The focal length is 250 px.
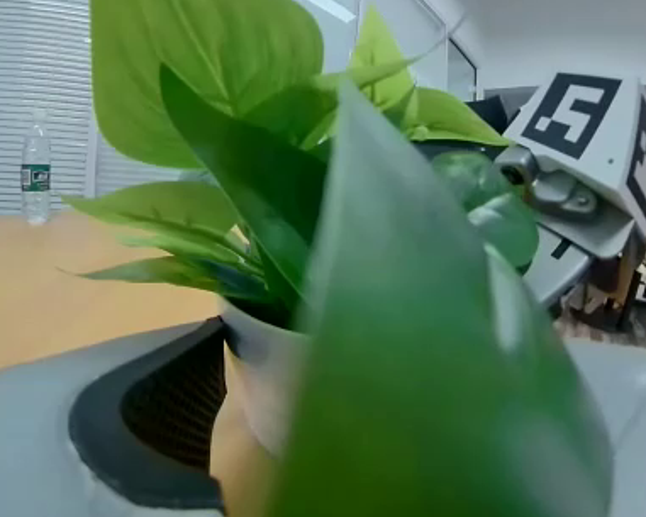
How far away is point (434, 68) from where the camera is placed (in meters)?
1.555

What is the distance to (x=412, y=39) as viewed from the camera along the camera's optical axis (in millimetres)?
1316

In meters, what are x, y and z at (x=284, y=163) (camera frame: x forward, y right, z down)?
(0.100, -0.016, -0.039)

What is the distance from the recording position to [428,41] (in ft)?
4.680

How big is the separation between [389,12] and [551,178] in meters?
1.821

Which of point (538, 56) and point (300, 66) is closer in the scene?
point (300, 66)

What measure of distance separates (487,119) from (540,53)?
2.613 m

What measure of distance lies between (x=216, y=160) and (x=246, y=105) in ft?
0.102

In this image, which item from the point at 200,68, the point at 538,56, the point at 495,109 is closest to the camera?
the point at 200,68

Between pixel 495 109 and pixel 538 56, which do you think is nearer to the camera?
pixel 495 109

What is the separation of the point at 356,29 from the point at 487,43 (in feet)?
7.771

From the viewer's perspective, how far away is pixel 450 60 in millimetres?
1754

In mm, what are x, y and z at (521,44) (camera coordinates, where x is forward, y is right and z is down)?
(1734, 2241, -2244)

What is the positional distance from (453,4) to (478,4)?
0.819 metres

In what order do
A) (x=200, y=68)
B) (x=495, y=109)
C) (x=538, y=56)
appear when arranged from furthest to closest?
(x=538, y=56) > (x=495, y=109) > (x=200, y=68)

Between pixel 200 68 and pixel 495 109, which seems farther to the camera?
pixel 495 109

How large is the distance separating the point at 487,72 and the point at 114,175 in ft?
11.555

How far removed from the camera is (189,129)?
0.089 metres

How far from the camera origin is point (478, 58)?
202.8cm

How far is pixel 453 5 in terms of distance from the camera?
151.3 cm

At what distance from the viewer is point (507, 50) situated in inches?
73.52

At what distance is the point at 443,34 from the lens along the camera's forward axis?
5.024 feet

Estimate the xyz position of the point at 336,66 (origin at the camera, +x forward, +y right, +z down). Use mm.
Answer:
(1040, 62, -945)
